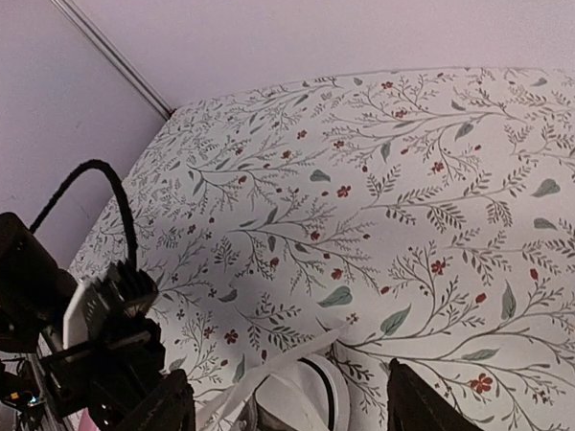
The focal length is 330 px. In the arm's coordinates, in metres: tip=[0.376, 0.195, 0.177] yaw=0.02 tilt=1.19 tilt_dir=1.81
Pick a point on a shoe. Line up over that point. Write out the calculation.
Shoe: pixel (296, 400)
Going straight down, the gripper lands at: (398, 410)
Offset right in the image ≈ -0.064 m
Offset up in the image ≈ 0.014 m
Image right, in the arm's axes = (cos(yaw), sin(yaw)) = (cos(0.02), sin(0.02)) = (1.000, 0.020)
Image up, in the arm's axes = (-sin(yaw), cos(yaw)) = (-0.020, 1.000)
Move = offset right × image right + offset up × image up = -0.064 × (1.000, 0.020) + 0.014 × (-0.020, 1.000) = (-0.064, 0.013) m
Target = tip + move = (0.376, 0.195) + (-0.064, 0.013) = (0.312, 0.208) m
Distance to move = √((-0.064)² + 0.013²) = 0.065 m
Already lined up (within 0.02 m)? 0.065 ≥ 0.02, so no
